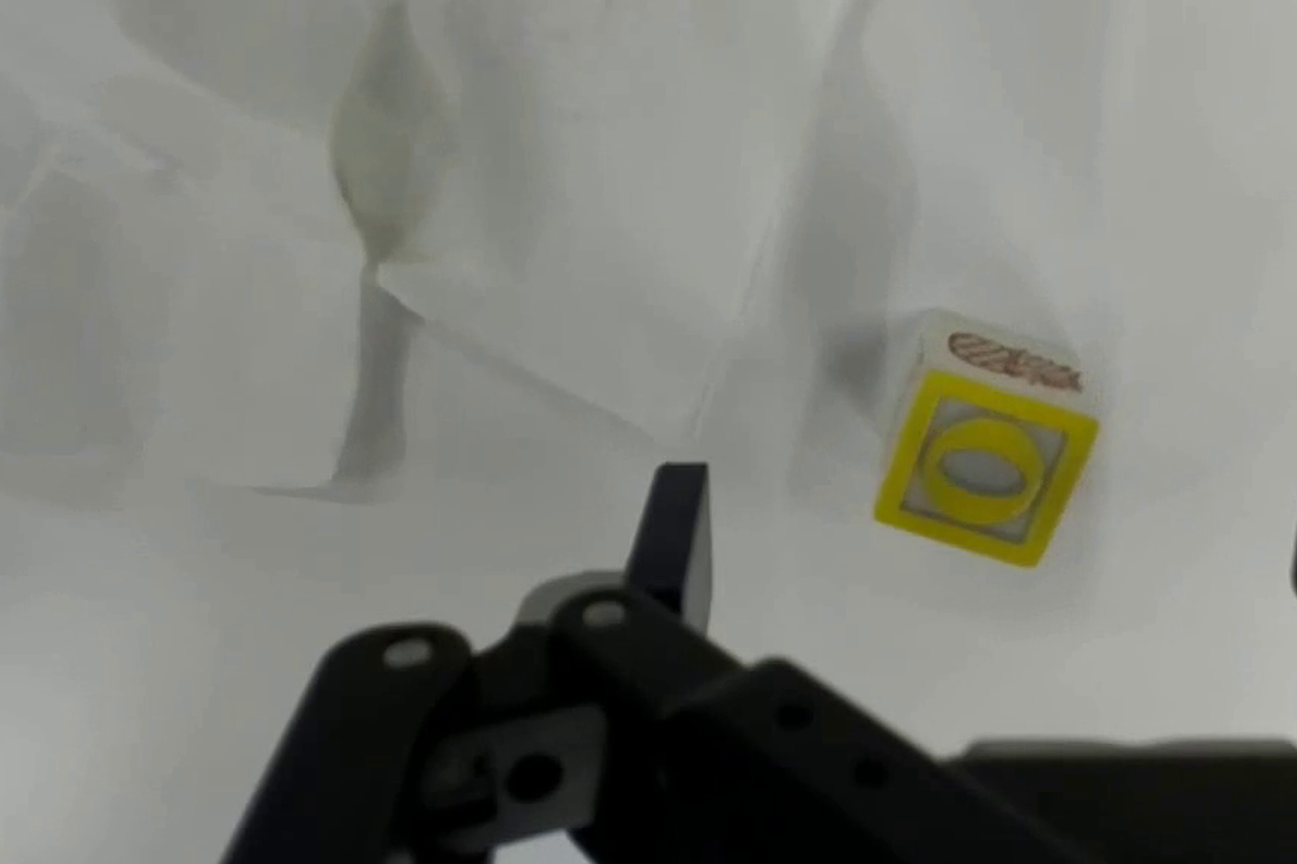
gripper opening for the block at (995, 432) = 0.032 m
